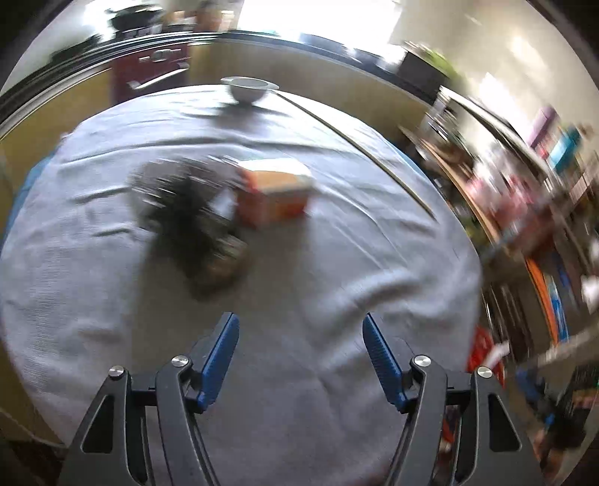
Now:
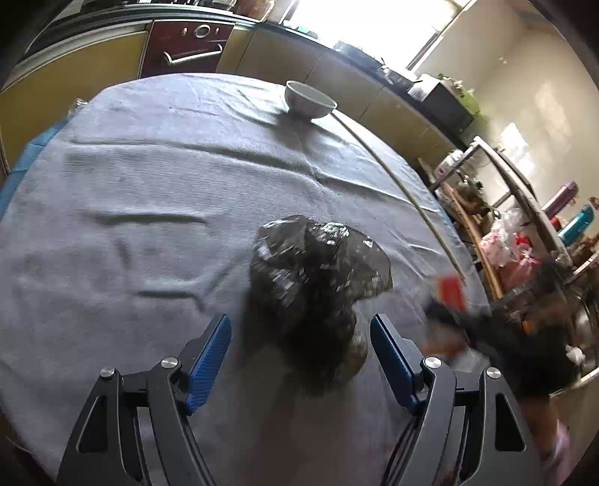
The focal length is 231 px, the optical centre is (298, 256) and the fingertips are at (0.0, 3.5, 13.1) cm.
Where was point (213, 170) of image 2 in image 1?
[159, 156]
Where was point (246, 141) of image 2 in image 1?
[186, 132]
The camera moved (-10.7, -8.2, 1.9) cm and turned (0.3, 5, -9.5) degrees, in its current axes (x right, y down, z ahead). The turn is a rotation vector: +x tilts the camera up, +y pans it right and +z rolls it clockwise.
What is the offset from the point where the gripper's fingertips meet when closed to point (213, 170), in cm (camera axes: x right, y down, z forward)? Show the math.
Match in image 1: (159, 156)
Lens distortion: too large to triangulate
Estimated depth ≈ 22.6 cm
Right of the camera ≈ -9.3 cm
Down from the camera ≈ -9.4 cm
Offset = (right, down, depth) - fingertips = (-9.3, -9.4, 22.6) - (0.0, 3.5, 13.1) = (-9.3, -12.9, 9.5) cm
Between the fingers? no
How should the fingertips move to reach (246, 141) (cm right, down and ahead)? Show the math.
Match in image 1: (186, 132)
Lens distortion: too large to triangulate
Estimated depth ≈ 28.1 cm
Right of the camera ≈ -7.2 cm
Down from the camera ≈ -15.8 cm
Offset = (right, down, depth) - fingertips = (-7.2, -15.8, 28.1) - (0.0, 3.5, 13.1) = (-7.2, -19.3, 15.0) cm
Between the fingers? no
